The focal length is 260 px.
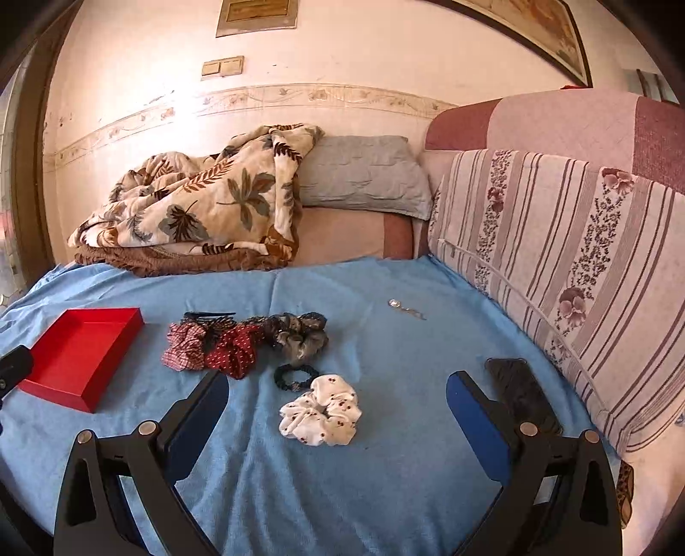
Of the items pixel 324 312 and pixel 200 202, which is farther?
pixel 200 202

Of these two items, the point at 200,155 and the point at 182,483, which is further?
the point at 200,155

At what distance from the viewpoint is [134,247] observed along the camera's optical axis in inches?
23.21

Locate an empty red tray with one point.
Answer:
[81, 347]

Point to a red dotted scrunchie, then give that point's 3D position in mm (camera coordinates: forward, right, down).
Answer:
[233,351], at (328, -141, 75)

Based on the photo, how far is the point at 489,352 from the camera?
367 millimetres

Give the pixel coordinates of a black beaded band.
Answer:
(295,377)

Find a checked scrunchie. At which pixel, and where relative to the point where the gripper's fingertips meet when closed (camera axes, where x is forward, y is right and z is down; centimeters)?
(184,347), offset (19.8, -22.2, 3.8)

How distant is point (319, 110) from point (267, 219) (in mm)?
515

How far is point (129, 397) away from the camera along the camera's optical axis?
9.95 inches

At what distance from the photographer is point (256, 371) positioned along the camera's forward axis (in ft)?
1.106

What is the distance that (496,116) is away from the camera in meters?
0.466

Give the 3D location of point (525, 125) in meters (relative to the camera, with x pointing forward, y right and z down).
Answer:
(0.377, 0.413, -0.376)

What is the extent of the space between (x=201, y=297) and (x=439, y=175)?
2.324ft

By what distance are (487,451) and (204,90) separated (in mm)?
1167

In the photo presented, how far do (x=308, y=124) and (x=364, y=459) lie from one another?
0.958m

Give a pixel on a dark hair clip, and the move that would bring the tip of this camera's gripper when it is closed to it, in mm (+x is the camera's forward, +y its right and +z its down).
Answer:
(207, 314), offset (263, -215, -4)

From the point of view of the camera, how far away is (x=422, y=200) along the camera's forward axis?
67.1cm

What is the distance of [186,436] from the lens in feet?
0.212

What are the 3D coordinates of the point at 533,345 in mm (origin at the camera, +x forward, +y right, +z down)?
(348, 329, 85)

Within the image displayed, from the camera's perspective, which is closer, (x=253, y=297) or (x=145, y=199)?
(x=253, y=297)

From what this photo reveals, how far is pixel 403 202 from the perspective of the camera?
0.669 meters

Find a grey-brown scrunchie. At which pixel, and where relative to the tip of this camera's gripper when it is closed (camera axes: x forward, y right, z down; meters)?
(299,336), offset (0.228, -0.054, 0.020)
